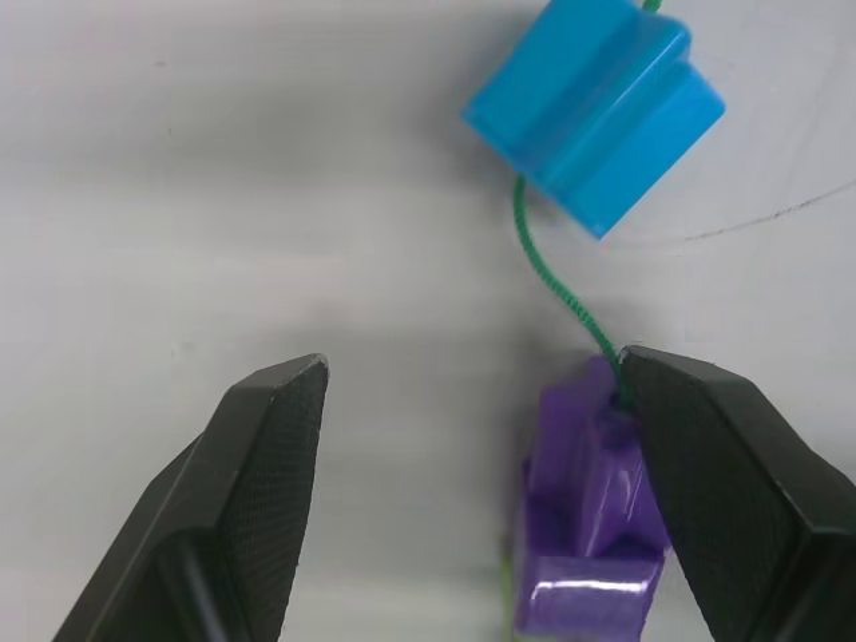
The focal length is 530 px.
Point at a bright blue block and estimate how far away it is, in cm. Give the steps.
Pixel: (598, 100)
Edges: (530, 29), (670, 165)
Apparent size = sqrt((670 - 530)^2 + (165 - 29)^2) = 195 px
True size: about 2.9 cm
Depth = focal length * true size / apparent size = 530 * 2.9 / 195 = 7.9 cm
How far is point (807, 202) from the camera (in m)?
0.102
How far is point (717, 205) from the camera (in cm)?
10.3
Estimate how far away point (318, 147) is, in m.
0.106
